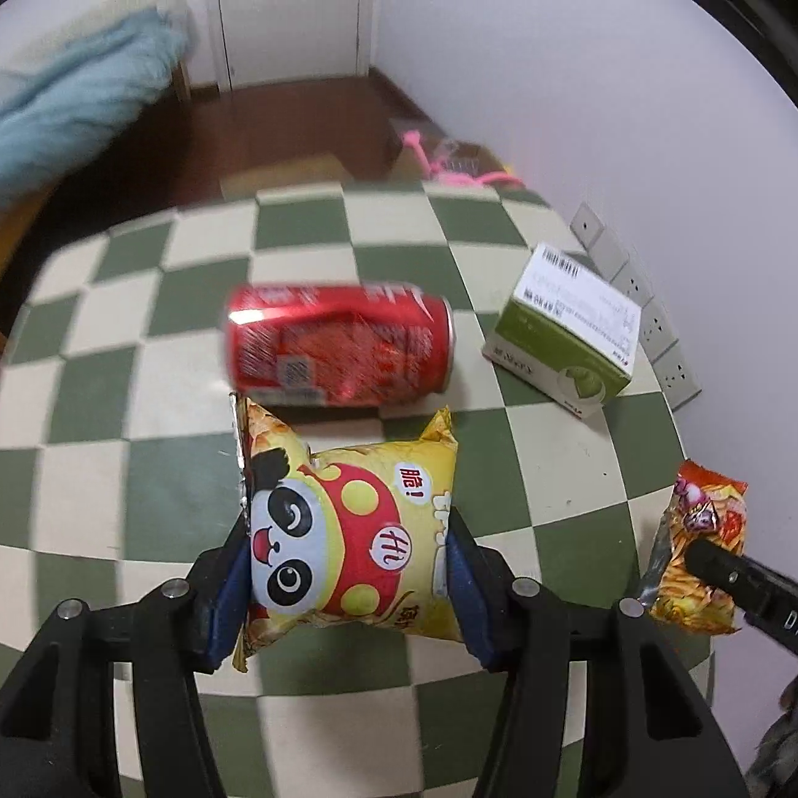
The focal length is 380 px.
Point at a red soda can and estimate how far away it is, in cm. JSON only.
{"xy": [368, 344], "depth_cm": 17.9}
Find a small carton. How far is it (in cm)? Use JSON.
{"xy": [565, 333], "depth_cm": 18.5}
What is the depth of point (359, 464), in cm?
10.9
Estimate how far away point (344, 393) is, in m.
0.19
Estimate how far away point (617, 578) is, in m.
0.18
